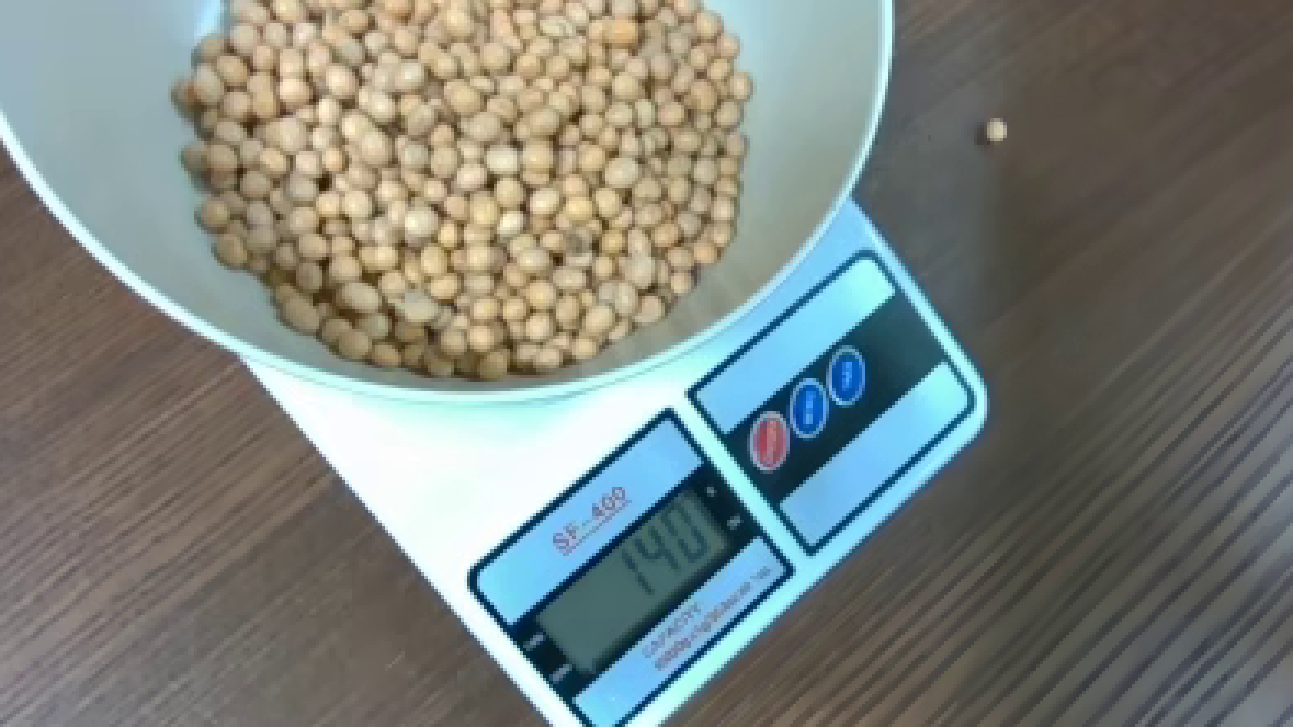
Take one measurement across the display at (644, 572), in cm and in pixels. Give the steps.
Physical size ≈ 5.0 cm
Edges: (560, 646), (709, 516)
Size in the image = √((709 - 560)² + (646 - 516)²) = 198 px
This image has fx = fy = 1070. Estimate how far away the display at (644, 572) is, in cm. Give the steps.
Distance from the camera = focal length × physical size / size in the image = 1070 × 5.0 / 198 = 27.0 cm
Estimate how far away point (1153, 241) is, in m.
0.34
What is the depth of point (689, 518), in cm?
27.7
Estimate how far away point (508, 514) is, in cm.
26.3
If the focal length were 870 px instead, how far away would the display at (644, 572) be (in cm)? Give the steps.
Distance from the camera = focal length × physical size / size in the image = 870 × 5.0 / 198 = 22.0 cm
